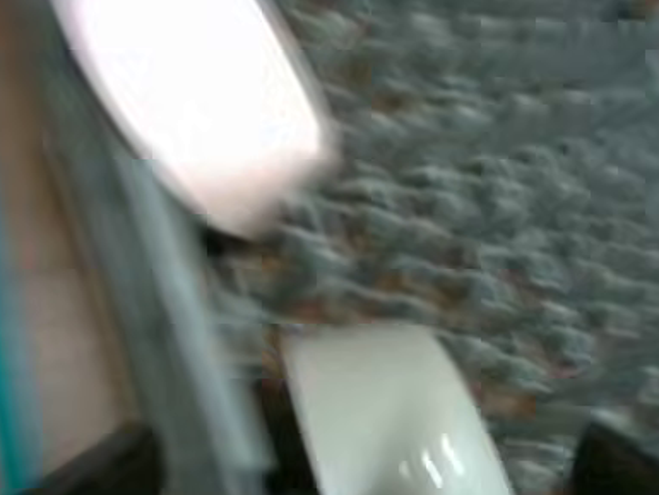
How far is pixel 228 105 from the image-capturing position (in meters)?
0.195

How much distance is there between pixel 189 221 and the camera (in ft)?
0.609

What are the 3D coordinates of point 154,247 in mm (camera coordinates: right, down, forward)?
(-52, 0, 170)

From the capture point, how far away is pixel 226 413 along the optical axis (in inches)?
6.22

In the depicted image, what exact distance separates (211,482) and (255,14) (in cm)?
16.0

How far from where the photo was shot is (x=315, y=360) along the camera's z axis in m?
0.167

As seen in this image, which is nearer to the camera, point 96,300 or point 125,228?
point 125,228

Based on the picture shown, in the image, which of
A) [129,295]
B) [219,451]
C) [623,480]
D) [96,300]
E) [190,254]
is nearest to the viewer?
[623,480]

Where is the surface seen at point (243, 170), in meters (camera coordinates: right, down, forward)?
(-0.031, -0.028, 0.206)

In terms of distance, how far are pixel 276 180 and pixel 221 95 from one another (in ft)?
0.137

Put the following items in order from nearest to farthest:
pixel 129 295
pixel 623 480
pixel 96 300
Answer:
1. pixel 623 480
2. pixel 129 295
3. pixel 96 300

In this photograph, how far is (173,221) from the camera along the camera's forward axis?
17.8 cm

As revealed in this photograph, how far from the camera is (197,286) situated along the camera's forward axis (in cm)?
17.2

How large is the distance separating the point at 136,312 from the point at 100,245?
33 millimetres

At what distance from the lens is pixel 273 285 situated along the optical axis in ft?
0.918

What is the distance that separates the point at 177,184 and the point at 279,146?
1.72 inches

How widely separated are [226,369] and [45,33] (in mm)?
145

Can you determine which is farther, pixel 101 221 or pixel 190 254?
pixel 101 221

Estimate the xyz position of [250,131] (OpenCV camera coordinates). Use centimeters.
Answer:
(-2.8, -4.2, 20.2)

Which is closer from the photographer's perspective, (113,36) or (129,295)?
(113,36)

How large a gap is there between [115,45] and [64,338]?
0.131 m

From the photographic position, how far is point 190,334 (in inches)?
6.43

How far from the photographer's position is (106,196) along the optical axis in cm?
20.8
